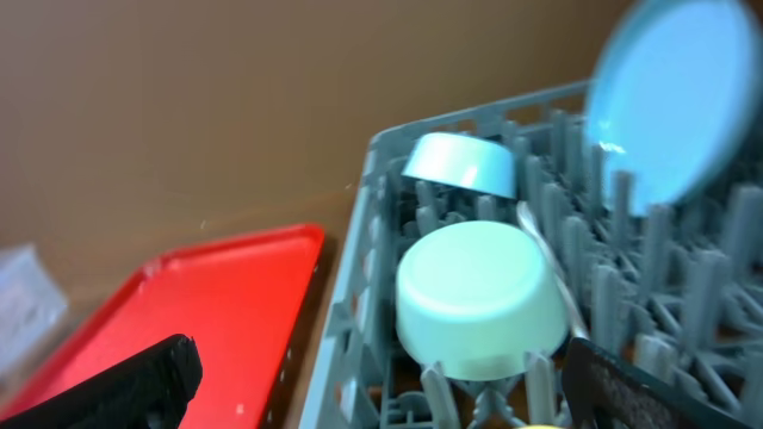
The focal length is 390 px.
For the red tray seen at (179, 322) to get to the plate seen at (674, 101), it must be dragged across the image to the right.
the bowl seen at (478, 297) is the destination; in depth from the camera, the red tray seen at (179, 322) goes closer
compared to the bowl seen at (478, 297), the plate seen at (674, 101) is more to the right in this shot.
